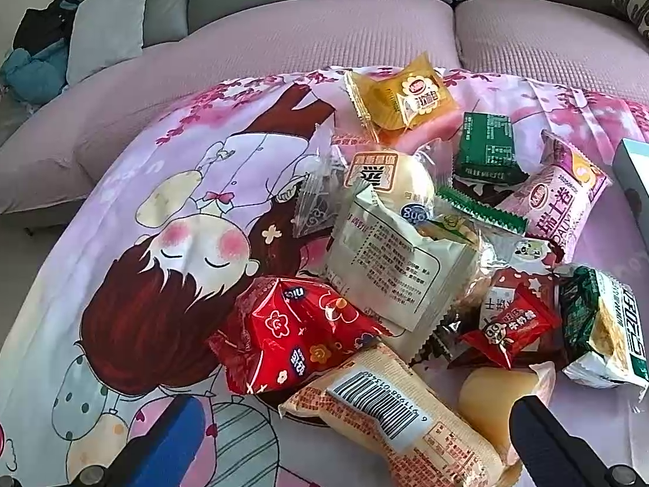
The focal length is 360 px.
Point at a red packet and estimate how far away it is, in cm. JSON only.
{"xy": [292, 332], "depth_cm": 16.4}
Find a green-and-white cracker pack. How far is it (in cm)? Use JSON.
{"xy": [606, 332], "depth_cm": 13.3}
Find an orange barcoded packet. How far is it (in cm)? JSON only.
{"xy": [404, 431], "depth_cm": 12.8}
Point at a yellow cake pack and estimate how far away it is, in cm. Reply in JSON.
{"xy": [404, 96], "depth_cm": 25.2}
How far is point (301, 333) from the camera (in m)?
0.167
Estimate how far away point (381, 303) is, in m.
0.177
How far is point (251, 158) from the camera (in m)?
0.281
